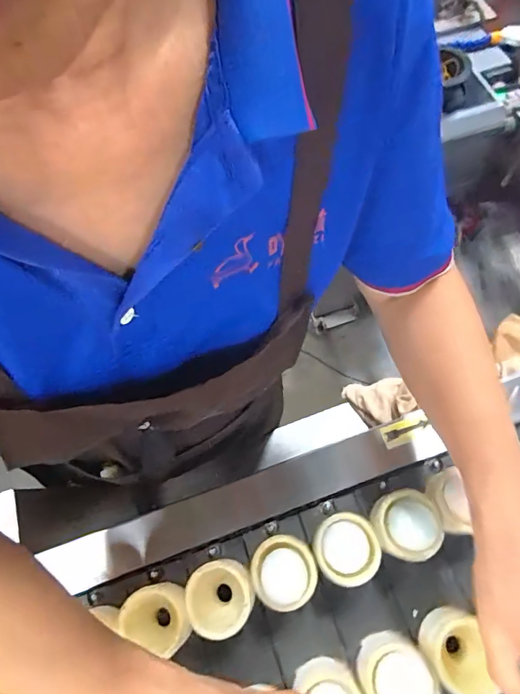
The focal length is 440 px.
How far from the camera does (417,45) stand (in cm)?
22.6

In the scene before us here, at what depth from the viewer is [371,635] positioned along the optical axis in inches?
16.32

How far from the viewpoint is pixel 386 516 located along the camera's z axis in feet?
1.35

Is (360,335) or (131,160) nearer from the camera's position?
(131,160)

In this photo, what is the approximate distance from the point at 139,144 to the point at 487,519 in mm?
313

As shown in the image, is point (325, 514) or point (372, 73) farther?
point (325, 514)

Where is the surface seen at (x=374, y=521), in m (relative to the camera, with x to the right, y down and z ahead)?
(0.108, 0.164, 0.413)

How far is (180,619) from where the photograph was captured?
0.40m

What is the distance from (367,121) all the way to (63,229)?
0.17m

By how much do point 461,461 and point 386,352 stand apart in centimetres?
122.0

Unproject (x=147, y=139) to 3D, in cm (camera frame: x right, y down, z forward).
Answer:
(-4.5, -8.2, 17.4)

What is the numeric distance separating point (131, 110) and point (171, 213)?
0.04m

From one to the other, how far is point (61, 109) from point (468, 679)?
1.665 ft

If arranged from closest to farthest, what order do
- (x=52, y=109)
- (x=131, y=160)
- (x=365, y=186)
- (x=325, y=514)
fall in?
(x=52, y=109) < (x=131, y=160) < (x=365, y=186) < (x=325, y=514)

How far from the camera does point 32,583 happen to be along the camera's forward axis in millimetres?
308

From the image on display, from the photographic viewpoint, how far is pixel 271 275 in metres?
0.27

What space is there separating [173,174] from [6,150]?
6.4 centimetres

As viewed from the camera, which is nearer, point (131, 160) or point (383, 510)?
point (131, 160)

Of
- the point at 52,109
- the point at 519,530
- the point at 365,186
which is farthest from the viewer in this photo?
the point at 519,530

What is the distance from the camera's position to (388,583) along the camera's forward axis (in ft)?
1.44

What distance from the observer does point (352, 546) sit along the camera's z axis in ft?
1.32

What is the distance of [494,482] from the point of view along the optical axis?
1.004 feet

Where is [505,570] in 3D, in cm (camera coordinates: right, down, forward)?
(16.3, 14.8, 29.1)
